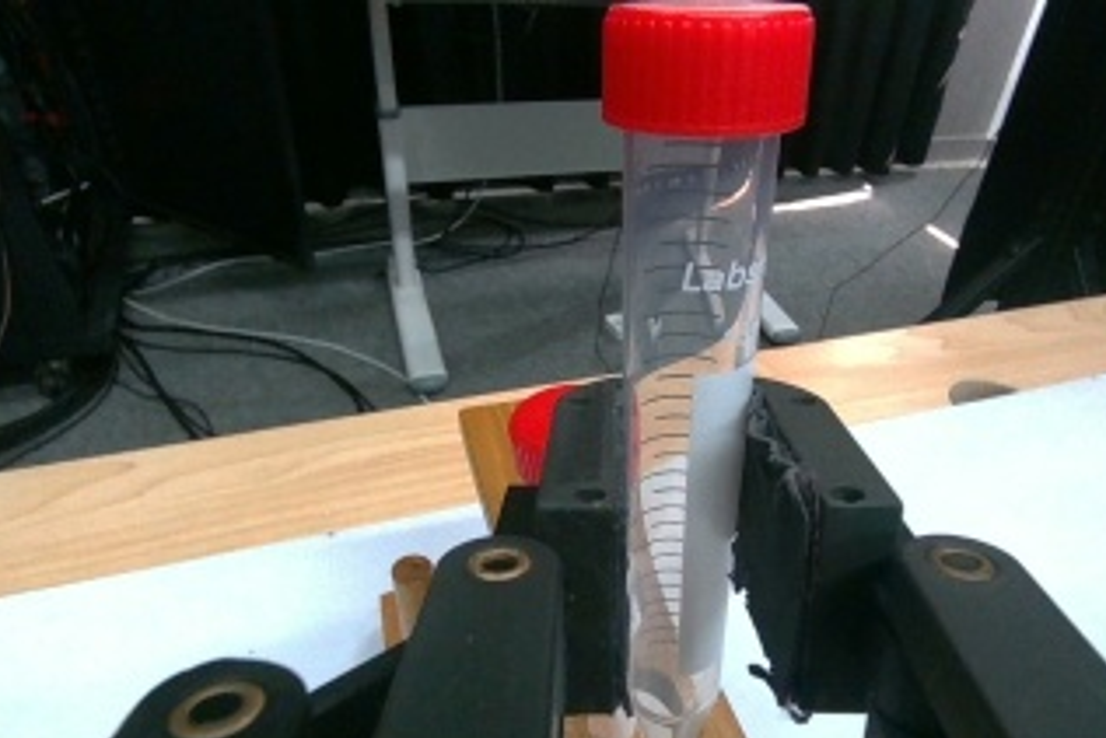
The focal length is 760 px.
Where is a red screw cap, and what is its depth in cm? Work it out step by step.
Position in the image: (708, 64)
Endpoints: (603, 69), (810, 69)
Apparent size = 810 − 603 = 207 px
Physical size ≈ 2.0 cm
Distance from the camera = focal length × physical size ÷ apparent size = 760 × 2.0 ÷ 207 = 7.3 cm
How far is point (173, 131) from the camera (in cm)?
148.3
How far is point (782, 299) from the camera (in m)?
1.755
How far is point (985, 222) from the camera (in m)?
1.407
